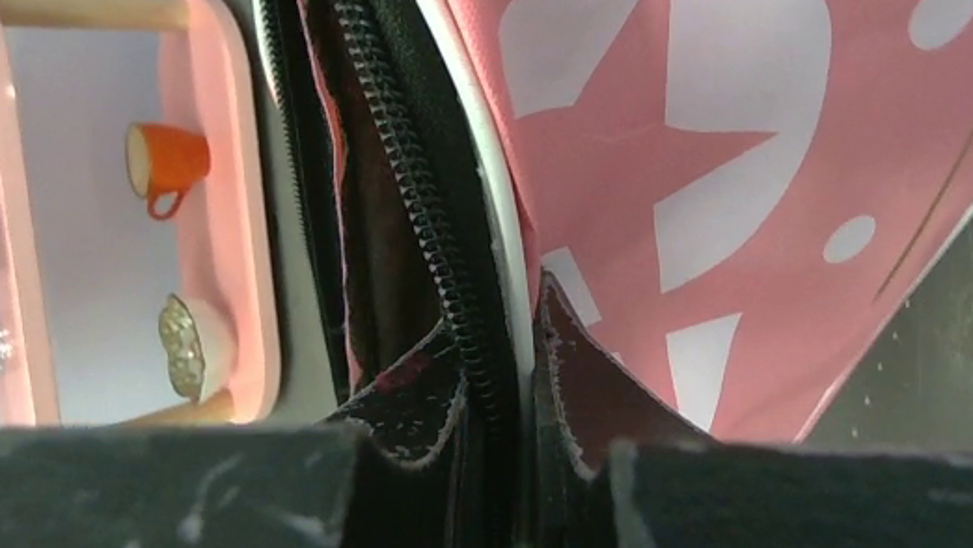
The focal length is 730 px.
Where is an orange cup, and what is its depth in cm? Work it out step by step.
Pixel: (168, 161)
Opposite edges: (168, 125), (168, 219)
Size in the image = 219 - 125 = 94 px
Real size ~ 8.2 cm
Depth = focal length * real size / size in the image = 730 * 8.2 / 94 = 63.7 cm
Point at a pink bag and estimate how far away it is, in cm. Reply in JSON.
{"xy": [856, 8], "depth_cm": 19.1}
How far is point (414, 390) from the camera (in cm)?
9.3
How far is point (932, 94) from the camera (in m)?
0.208
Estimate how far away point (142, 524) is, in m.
0.035
